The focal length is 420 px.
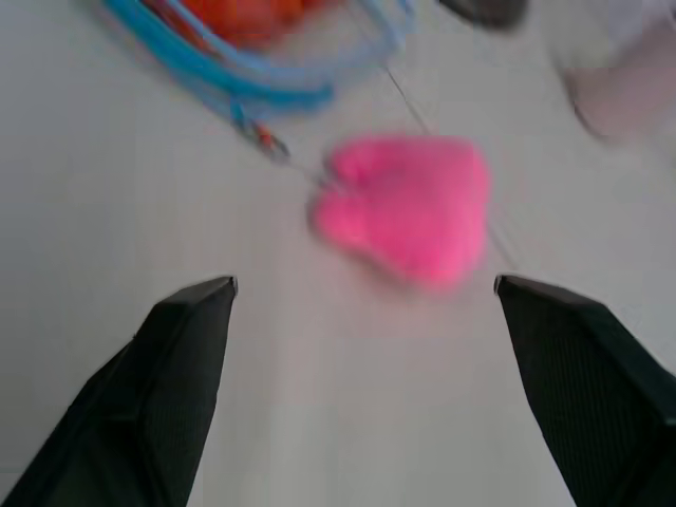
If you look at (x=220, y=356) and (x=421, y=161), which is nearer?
(x=220, y=356)

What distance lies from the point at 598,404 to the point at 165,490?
0.069 meters

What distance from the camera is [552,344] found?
0.251ft

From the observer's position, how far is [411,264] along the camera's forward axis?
21.0 centimetres

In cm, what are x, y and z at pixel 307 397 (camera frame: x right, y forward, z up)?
(-1.2, 19.9, -7.0)

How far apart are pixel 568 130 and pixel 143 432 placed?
0.447 metres

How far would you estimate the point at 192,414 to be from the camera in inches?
2.87

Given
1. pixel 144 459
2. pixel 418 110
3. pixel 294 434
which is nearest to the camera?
pixel 144 459

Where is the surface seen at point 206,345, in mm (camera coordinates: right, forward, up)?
(-24, 80, -18)

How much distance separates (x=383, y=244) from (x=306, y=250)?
0.145 feet

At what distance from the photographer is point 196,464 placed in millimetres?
78

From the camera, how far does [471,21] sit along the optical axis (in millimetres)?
384

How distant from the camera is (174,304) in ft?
0.244

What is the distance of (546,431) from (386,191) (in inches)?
6.08

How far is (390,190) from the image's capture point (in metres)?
0.217

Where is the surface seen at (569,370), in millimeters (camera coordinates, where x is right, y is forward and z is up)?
(41, 71, -20)

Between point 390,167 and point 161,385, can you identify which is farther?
point 390,167

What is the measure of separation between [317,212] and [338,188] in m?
0.019

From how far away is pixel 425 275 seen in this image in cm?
21.0

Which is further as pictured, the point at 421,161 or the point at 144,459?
the point at 421,161

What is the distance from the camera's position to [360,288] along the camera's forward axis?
23.6cm

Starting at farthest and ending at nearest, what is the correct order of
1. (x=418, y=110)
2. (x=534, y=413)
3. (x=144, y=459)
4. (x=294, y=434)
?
(x=418, y=110) > (x=294, y=434) > (x=534, y=413) > (x=144, y=459)

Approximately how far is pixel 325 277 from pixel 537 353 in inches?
6.10
